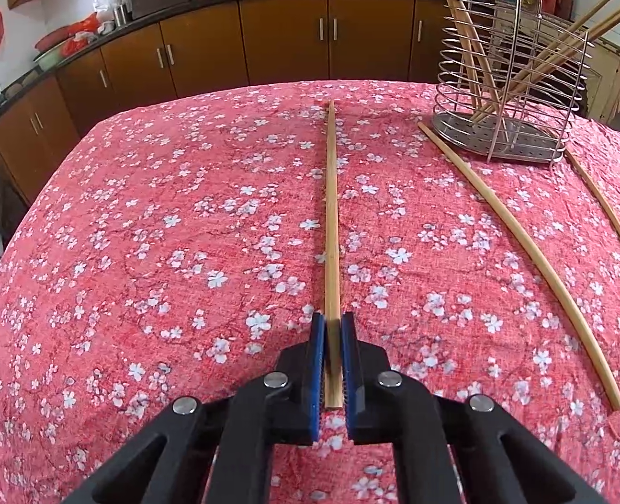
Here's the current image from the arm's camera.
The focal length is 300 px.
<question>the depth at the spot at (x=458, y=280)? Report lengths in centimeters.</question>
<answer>Somewhere near 13.5 cm.</answer>
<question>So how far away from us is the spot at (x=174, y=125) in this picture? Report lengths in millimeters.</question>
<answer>Looks like 263 mm.</answer>
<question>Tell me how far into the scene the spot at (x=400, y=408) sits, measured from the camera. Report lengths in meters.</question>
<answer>Looks like 0.060 m.</answer>
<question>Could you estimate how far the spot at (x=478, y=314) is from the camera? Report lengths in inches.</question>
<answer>The spot at (x=478, y=314) sits about 4.8 in away.</answer>
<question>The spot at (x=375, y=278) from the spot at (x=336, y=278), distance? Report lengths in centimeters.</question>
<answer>1.9 cm or so.</answer>
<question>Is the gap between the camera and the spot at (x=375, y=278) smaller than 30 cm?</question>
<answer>yes</answer>
